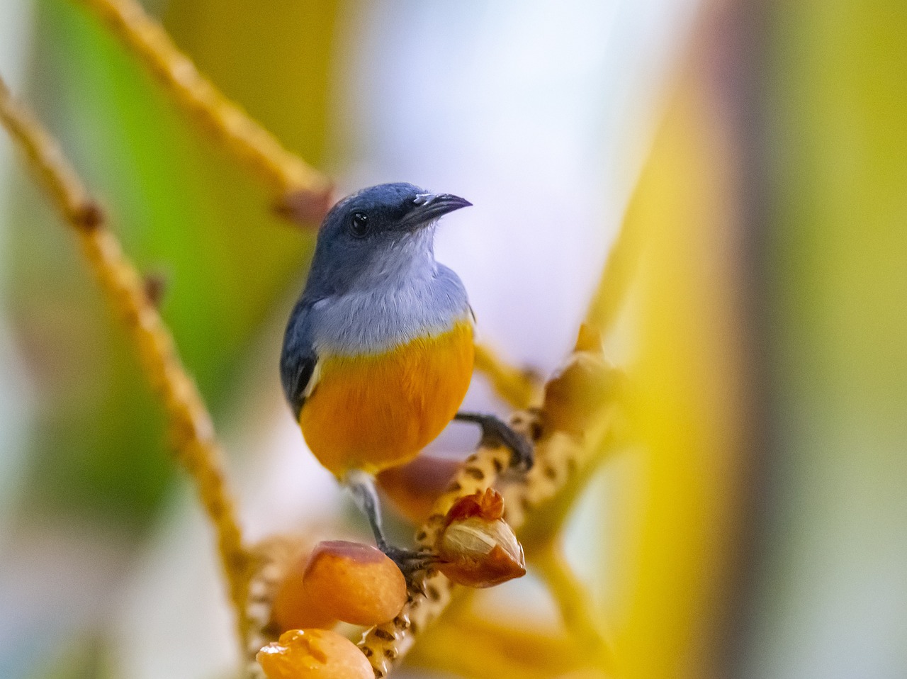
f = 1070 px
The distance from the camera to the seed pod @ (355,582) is 18cm.
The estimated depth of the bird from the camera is 21cm.
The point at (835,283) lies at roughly 27cm from the camera.
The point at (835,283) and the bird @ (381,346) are 13cm apart.
